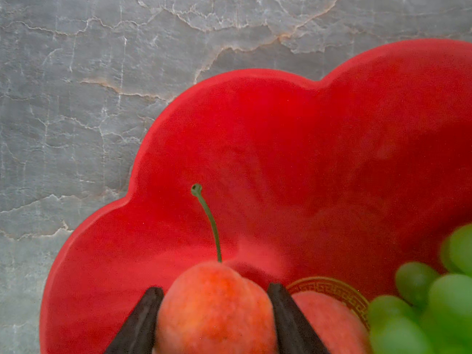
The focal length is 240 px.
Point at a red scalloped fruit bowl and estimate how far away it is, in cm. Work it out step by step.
Position in the image: (325, 148)
Edges: (262, 69), (317, 275)
Size in the image = √((317 - 262)² + (275 - 69)²) = 213 px
Physical size ≈ 10.5 cm
Distance = focal length × physical size / size in the image = 240 × 10.5 / 213 = 11.8 cm
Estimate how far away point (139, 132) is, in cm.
15.9
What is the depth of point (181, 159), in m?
0.110
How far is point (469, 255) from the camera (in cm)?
8.2
